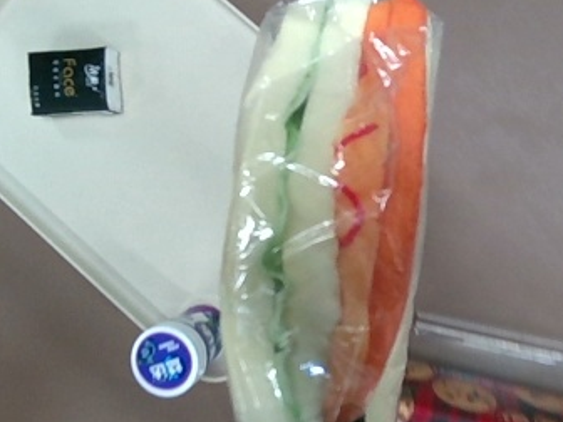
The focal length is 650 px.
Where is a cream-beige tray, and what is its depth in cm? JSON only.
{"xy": [148, 200], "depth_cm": 56.8}
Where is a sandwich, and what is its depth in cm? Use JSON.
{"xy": [324, 233], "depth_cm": 13.3}
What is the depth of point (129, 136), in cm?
56.7
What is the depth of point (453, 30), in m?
0.521
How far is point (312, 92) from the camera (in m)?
0.142
